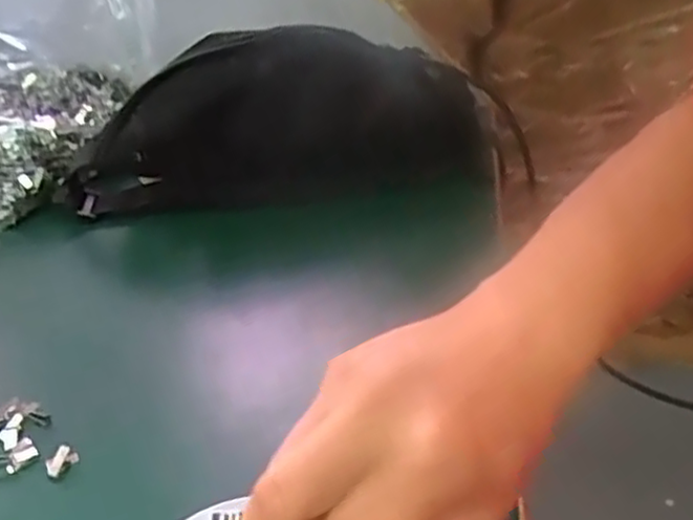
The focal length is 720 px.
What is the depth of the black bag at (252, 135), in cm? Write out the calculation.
Edge pixels: (65, 183), (488, 151)
Physical span ≈ 30.6 cm
Apparent span = √((488 - 65)² + (183 - 151)²) = 424 px
Depth = focal length · physical span / apparent span = 720 · 30.6 / 424 = 52.0 cm
